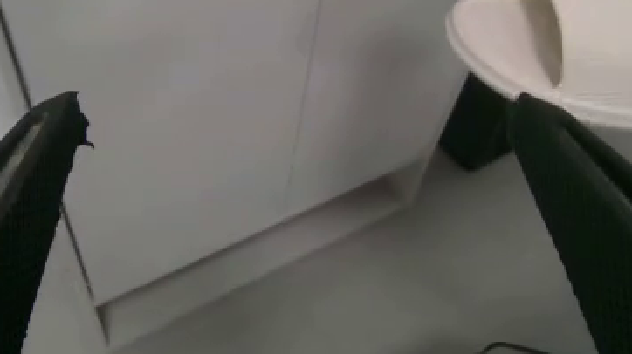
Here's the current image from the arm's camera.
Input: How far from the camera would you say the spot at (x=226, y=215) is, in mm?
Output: ~495 millimeters.
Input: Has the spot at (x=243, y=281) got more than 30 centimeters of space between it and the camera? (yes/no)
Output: Yes.
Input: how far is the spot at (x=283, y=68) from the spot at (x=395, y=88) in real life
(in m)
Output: ~0.155 meters.
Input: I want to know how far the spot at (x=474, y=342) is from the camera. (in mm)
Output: ~733 millimeters.
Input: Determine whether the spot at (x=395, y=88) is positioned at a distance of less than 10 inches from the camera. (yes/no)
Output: No.
